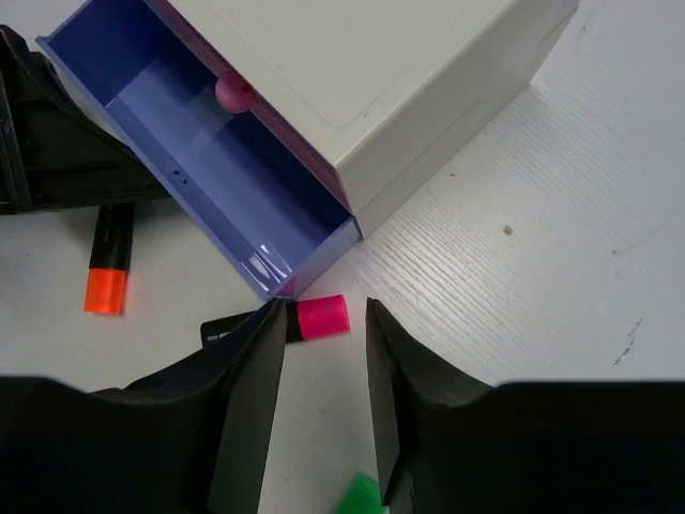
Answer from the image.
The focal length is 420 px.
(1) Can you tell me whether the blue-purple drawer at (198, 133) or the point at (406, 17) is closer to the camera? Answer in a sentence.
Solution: The nearer to the camera, of the blue-purple drawer at (198, 133) and the point at (406, 17), is the point at (406, 17).
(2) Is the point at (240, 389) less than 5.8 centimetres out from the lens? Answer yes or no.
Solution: no
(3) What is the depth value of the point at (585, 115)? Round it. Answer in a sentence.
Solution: From where the picture was taken, the point at (585, 115) is about 30 centimetres away.
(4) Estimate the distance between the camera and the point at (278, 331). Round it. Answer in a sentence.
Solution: The z-distance from the camera to the point at (278, 331) is 14 centimetres.
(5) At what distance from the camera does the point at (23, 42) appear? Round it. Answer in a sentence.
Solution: The scene depth at the point at (23, 42) is 24 centimetres.
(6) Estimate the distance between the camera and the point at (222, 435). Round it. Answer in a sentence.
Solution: The point at (222, 435) has a depth from the camera of 7 centimetres.
